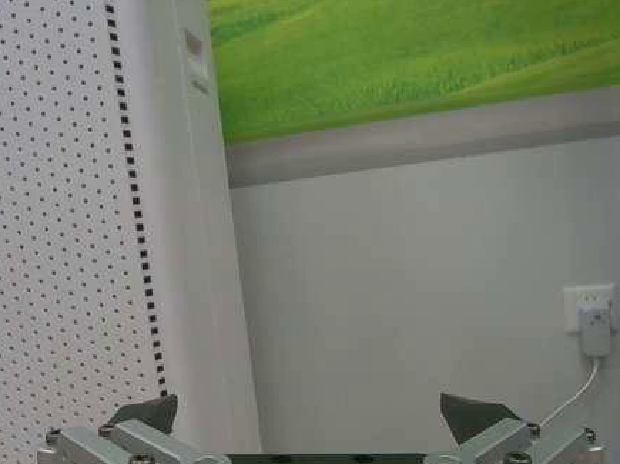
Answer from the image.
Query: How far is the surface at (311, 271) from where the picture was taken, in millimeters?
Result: 1103 mm
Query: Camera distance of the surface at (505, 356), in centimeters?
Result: 105.8 cm
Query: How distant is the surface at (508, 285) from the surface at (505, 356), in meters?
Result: 0.136 m
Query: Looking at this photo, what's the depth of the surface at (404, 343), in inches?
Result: 42.7 in
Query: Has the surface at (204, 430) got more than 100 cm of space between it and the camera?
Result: No
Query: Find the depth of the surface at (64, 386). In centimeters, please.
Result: 59.6 cm
